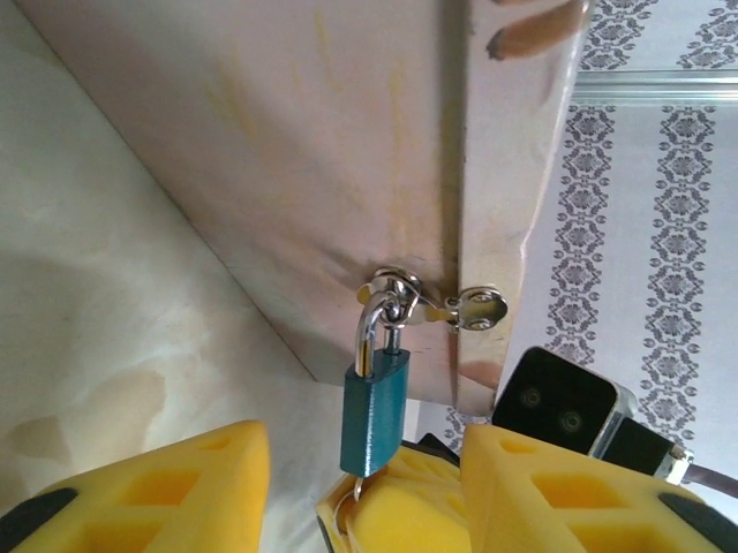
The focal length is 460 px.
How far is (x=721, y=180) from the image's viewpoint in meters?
0.655

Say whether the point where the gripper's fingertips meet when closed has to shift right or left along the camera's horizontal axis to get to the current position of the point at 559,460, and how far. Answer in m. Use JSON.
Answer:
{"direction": "right", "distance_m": 0.032}

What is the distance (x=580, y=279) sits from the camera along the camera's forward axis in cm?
68.8

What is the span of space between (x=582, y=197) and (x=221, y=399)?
701 mm

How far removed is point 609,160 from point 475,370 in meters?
0.691

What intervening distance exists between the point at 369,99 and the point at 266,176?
0.104 ft

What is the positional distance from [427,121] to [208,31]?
0.112ft

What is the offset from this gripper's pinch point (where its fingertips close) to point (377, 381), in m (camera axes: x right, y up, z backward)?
(0.003, 0.010, -0.013)

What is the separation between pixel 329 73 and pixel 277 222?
1.82 inches

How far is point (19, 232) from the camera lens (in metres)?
0.077

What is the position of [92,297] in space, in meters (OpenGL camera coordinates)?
(-0.056, -0.004, -0.093)

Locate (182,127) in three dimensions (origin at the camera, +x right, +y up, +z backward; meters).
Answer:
(-0.034, 0.029, -0.086)

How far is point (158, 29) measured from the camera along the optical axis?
67 mm

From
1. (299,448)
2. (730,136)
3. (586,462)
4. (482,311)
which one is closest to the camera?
(586,462)

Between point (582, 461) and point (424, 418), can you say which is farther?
point (424, 418)

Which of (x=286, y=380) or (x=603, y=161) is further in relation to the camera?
(x=603, y=161)

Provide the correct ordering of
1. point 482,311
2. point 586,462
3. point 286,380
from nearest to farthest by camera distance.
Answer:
point 586,462
point 482,311
point 286,380

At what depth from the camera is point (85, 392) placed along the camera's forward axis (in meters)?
0.094

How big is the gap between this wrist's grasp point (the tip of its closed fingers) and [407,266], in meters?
0.040

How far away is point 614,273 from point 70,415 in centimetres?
73.3

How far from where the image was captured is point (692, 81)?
662 millimetres

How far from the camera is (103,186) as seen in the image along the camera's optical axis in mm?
93

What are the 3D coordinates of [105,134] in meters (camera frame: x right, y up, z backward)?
(-0.052, 0.030, -0.092)

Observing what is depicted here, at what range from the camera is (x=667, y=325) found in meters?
0.650

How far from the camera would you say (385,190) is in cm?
8.4

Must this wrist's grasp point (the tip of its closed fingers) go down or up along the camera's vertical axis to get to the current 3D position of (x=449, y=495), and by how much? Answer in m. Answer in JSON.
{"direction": "down", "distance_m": 0.028}
